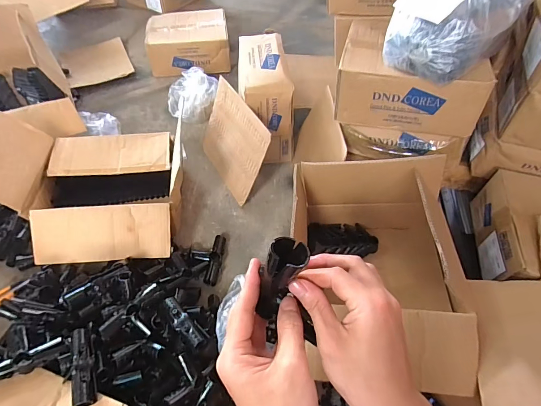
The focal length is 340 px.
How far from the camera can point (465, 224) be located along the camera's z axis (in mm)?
904

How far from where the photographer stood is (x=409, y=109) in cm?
76.6

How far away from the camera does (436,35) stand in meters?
0.635

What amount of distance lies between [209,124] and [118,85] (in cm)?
55.3

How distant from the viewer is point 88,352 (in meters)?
0.627

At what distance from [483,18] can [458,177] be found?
44.1 cm

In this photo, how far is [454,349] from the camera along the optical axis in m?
0.580

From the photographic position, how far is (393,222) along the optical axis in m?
0.872

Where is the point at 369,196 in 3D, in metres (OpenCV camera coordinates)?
(0.237, -0.017, 0.802)

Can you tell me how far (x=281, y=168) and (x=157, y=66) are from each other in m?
0.732

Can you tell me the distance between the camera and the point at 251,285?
0.303m

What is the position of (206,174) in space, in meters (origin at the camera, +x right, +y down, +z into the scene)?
(-0.205, -0.093, 1.104)

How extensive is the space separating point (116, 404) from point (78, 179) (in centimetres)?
60.0

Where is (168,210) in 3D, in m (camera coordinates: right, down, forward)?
(-0.251, 0.018, 0.844)

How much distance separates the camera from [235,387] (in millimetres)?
268

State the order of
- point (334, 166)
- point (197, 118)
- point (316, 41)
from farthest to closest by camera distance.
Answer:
point (316, 41) > point (197, 118) > point (334, 166)

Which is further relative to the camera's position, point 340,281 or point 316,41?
point 316,41

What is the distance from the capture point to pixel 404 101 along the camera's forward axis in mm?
755

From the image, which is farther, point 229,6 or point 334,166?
point 229,6

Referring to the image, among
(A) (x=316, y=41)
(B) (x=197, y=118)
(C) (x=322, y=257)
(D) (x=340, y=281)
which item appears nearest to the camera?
(D) (x=340, y=281)

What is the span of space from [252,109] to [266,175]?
0.785 ft

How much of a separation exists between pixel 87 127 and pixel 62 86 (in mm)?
197

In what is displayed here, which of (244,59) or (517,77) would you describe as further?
(244,59)
